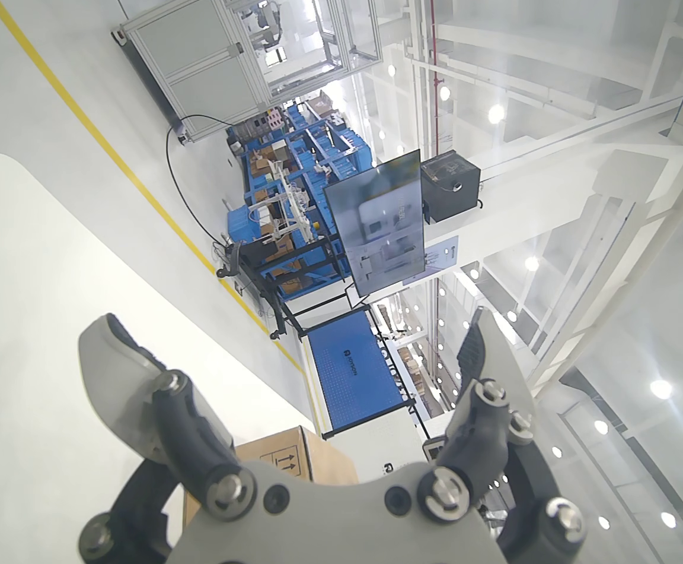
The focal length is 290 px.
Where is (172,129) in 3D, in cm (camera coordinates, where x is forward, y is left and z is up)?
(253.9, 151.9, 136.7)

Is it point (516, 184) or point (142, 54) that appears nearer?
point (142, 54)

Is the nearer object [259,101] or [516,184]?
[259,101]

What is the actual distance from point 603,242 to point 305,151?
4525 millimetres

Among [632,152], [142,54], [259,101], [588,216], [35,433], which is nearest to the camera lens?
[35,433]

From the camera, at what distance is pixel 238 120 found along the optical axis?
2.783 metres

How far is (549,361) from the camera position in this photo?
475.4cm

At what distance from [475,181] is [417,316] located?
125.71 inches

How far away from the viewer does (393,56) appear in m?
4.791

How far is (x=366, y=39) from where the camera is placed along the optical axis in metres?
2.934

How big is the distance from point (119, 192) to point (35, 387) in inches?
66.90

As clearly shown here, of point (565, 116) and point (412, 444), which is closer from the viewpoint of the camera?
point (412, 444)

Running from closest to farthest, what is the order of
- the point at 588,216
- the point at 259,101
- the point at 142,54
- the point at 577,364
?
the point at 142,54
the point at 259,101
the point at 588,216
the point at 577,364

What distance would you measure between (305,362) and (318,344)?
31.8 cm

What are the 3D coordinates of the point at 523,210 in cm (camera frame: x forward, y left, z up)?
(354.3, -227.6, 89.3)

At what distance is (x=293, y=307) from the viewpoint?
12.532 feet

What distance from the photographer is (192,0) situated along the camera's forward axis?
83.83 inches

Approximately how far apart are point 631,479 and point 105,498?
6664mm

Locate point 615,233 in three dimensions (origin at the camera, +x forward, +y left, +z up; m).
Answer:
(3.732, -3.744, 0.670)

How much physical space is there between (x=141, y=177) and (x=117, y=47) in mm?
1267

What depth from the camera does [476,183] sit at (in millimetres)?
3394

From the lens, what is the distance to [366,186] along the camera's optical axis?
236.0cm

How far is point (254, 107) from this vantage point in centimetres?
276.0
